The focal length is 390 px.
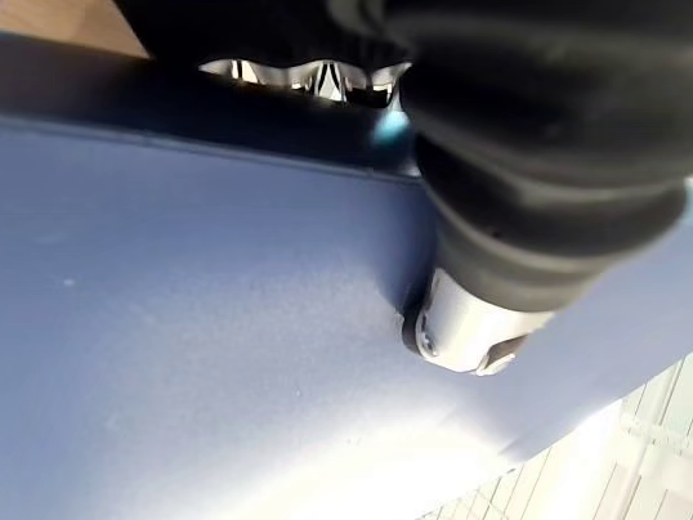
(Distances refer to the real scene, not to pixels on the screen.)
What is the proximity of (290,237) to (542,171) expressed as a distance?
0.051 m

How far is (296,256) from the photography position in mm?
91

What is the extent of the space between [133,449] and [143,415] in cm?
1.8

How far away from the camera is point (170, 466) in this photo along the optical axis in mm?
128

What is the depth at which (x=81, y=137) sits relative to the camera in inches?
2.52

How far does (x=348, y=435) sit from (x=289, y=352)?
0.066 metres

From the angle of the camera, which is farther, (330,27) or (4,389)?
(4,389)

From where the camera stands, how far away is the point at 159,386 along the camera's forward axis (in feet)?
0.329

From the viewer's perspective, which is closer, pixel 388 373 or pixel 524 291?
pixel 524 291

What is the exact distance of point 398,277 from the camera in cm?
10.6

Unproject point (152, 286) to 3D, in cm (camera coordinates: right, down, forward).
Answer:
(-4.1, 0.6, 8.3)

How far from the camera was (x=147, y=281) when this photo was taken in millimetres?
81

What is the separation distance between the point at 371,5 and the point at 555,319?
0.439ft

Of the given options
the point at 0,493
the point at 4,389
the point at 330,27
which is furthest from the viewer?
the point at 0,493

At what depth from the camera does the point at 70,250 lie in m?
0.073

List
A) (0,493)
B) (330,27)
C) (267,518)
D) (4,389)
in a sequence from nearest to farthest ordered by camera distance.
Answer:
(330,27), (4,389), (0,493), (267,518)

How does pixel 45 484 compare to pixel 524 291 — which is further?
pixel 45 484

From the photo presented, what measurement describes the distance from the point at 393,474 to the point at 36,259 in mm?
195

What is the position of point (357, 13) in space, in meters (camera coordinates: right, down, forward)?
(0.002, -0.038, 0.060)

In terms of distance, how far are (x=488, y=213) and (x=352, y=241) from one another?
0.032 meters

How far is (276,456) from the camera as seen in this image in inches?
5.93

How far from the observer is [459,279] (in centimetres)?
9.3

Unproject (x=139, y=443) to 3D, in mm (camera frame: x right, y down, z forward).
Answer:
(-60, 53, 113)
